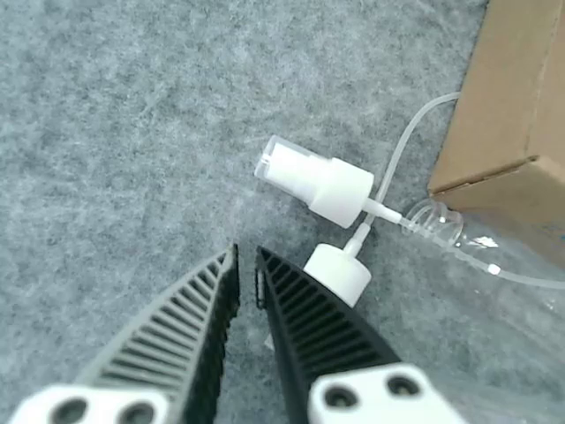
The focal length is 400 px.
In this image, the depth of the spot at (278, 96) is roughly 0.159 m.
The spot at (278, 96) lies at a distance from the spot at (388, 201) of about 0.062 m.
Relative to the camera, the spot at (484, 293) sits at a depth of 0.163 m.
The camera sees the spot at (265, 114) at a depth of 0.157 m.
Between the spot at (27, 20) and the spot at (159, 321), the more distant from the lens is the spot at (27, 20).
